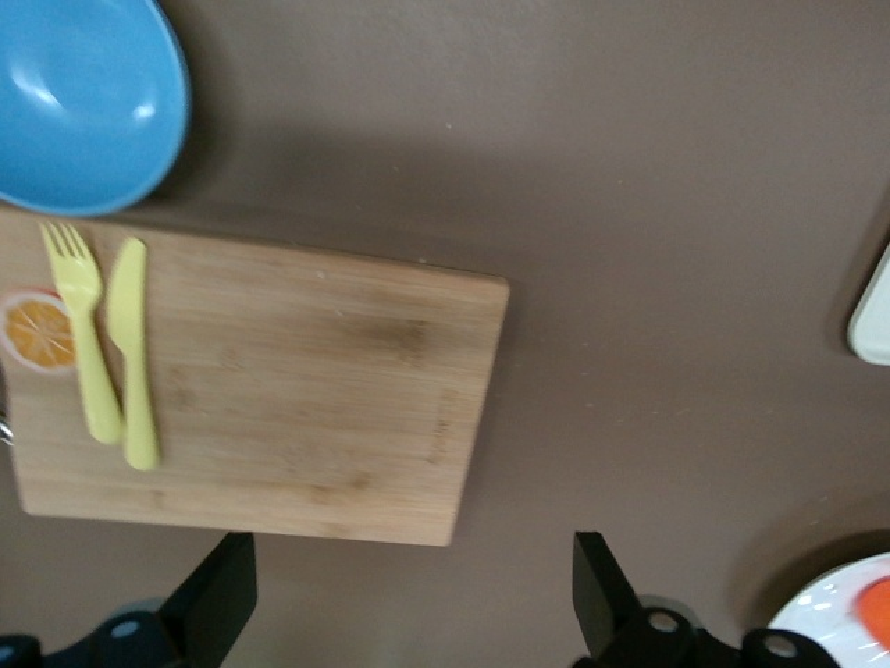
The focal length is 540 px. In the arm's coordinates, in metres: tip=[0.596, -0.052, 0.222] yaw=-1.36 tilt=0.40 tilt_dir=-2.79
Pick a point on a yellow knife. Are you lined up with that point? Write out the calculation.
Yellow knife: at (134, 350)
Going straight down, the gripper lands at: (411, 285)
Gap right in the picture ≈ -0.184 m
Gap up in the picture ≈ -0.033 m
Picture right, in the arm's axes = (cos(yaw), sin(yaw)) = (cos(-1.36), sin(-1.36)) = (0.209, -0.978)
Picture up, in the arm's axes = (-sin(yaw), cos(yaw)) = (0.978, 0.209)
Move = gap right · picture right + gap up · picture up = -0.184 · (0.209, -0.978) + (-0.033) · (0.978, 0.209) = (-0.071, 0.173) m
Target = tip + move = (0.596, -0.052) + (-0.071, 0.173) = (0.525, 0.121) m
Distance to move = √((-0.071)² + 0.173²) = 0.187 m
Lined up (within 0.02 m)? 0.187 ≥ 0.02, so no
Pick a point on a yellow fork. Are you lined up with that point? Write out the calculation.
Yellow fork: at (79, 336)
Going straight down, the gripper lands at: (411, 285)
Gap right in the picture ≈ -0.213 m
Gap up in the picture ≈ -0.019 m
Picture right, in the arm's axes = (cos(yaw), sin(yaw)) = (cos(-1.36), sin(-1.36)) = (0.209, -0.978)
Picture up, in the arm's axes = (-sin(yaw), cos(yaw)) = (0.978, 0.209)
Move = gap right · picture right + gap up · picture up = -0.213 · (0.209, -0.978) + (-0.019) · (0.978, 0.209) = (-0.063, 0.204) m
Target = tip + move = (0.596, -0.052) + (-0.063, 0.204) = (0.533, 0.152) m
Distance to move = √((-0.063)² + 0.204²) = 0.214 m
Lined up (within 0.02 m)? 0.214 ≥ 0.02, so no
